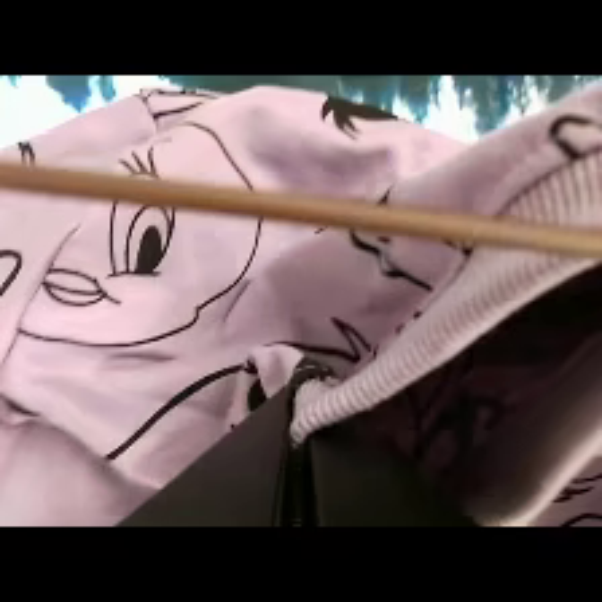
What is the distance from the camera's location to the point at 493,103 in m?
0.32

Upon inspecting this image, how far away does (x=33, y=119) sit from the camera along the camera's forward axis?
0.807 ft

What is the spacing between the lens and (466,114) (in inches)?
12.47

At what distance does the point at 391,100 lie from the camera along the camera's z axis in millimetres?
302

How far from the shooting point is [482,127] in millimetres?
320
